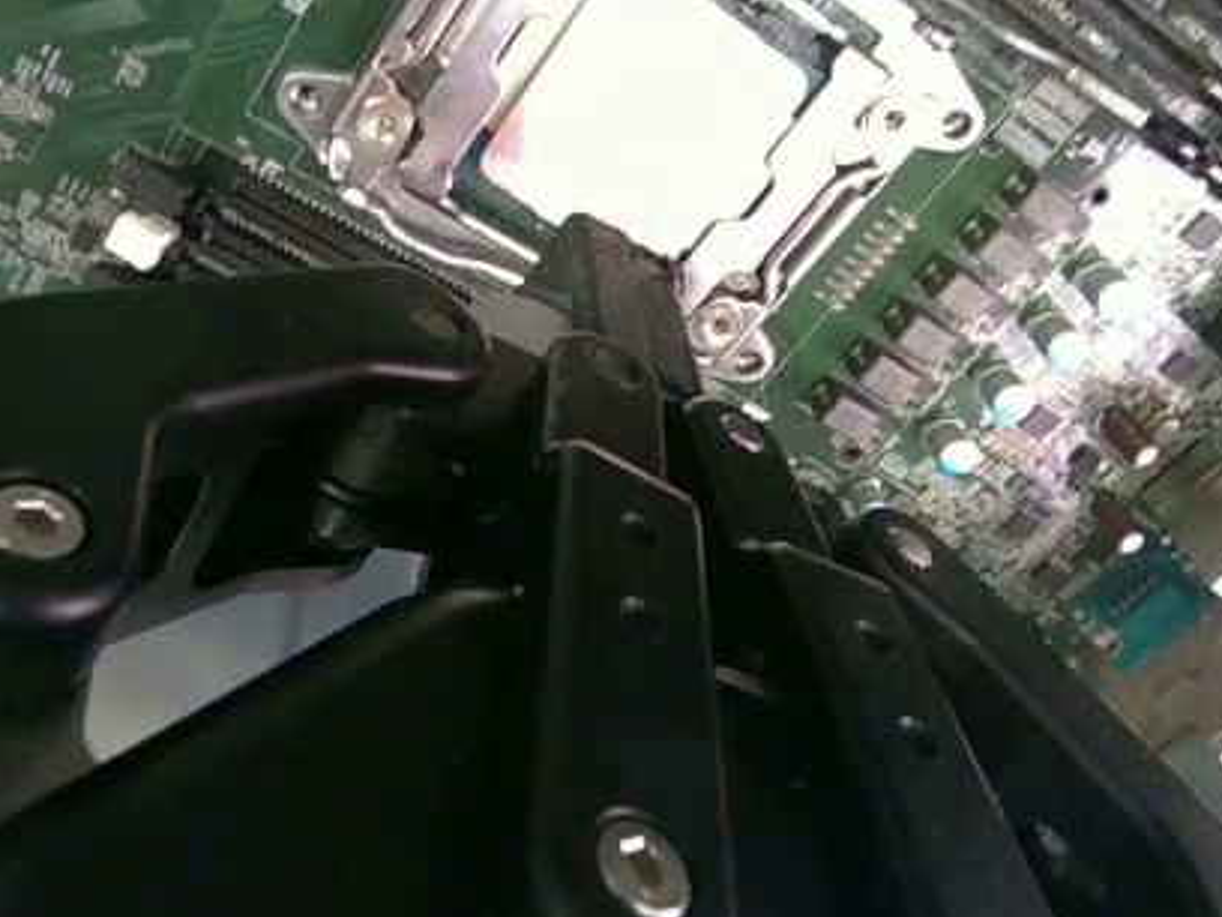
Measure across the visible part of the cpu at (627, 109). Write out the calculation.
Physical span ≈ 4.3 cm
Edge pixels: (551, 52), (750, 201)
Span in pixels = sqrt((750 - 551)^2 + (201 - 52)^2) = 249 px
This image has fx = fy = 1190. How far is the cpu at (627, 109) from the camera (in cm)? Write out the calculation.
Distance = focal length * physical span / span in pixels = 1190 * 4.3 / 249 = 20.6 cm
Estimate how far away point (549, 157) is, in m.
0.195
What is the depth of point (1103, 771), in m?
0.095
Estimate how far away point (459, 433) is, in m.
0.110
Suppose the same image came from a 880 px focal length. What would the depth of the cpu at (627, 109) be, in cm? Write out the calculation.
Distance = focal length * physical span / span in pixels = 880 * 4.3 / 249 = 15.2 cm
